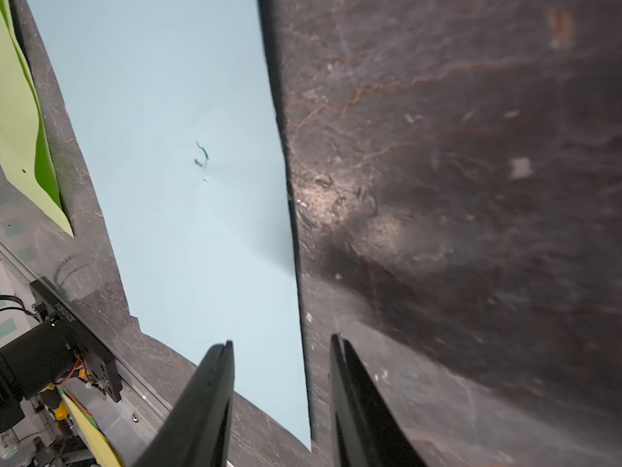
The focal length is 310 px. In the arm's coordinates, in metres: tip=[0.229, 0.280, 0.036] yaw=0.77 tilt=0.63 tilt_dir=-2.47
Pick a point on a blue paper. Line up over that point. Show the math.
Blue paper: pixel (144, 9)
Going straight down, the gripper lands at: (321, 313)
Gap right in the image ≈ -0.078 m
Gap up in the image ≈ 0.098 m
Image right, in the arm's axes = (cos(yaw), sin(yaw)) = (cos(0.77), sin(0.77)) = (0.718, 0.696)
Image up, in the arm's axes = (-sin(yaw), cos(yaw)) = (-0.696, 0.718)
Move = gap right × image right + gap up × image up = -0.078 × (0.718, 0.696) + 0.098 × (-0.696, 0.718) = (-0.124, 0.016) m
Goal = tip + move = (0.229, 0.280) + (-0.124, 0.016) = (0.105, 0.296) m
Length of the move = √((-0.124)² + 0.016²) = 0.125 m
Lined up before moving (within 0.02 m)? 0.125 ≥ 0.02, so no
